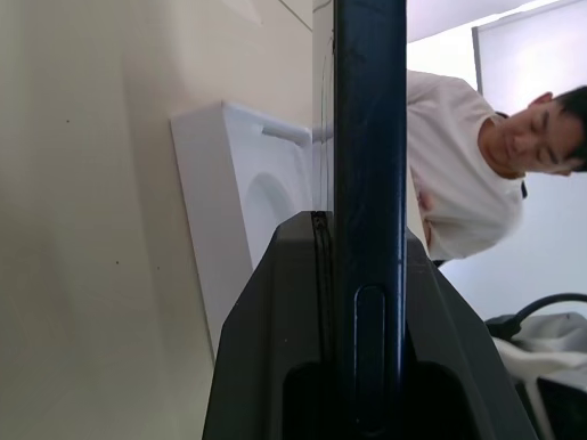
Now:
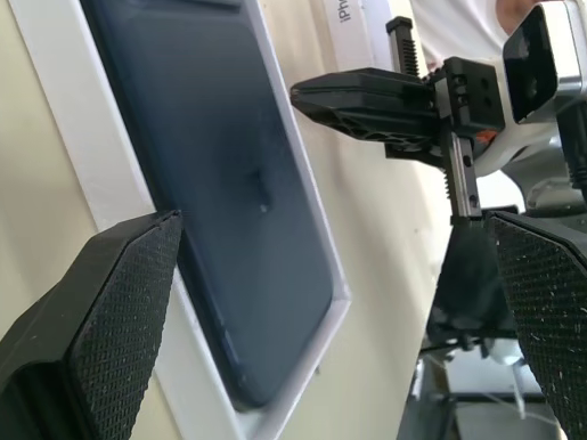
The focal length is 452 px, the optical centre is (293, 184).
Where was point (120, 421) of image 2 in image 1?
on the gripper
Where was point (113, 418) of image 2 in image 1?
on the gripper
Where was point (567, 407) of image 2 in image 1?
on the gripper
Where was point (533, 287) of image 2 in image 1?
on the gripper
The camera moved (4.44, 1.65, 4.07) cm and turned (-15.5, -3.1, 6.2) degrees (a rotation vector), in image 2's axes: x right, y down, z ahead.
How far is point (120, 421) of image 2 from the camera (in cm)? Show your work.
Same point in image 1: it moves with the camera, so can't triangulate
Depth ≈ 6.8 cm
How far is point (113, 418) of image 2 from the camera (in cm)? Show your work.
Same point in image 1: it moves with the camera, so can't triangulate
Depth ≈ 6.6 cm
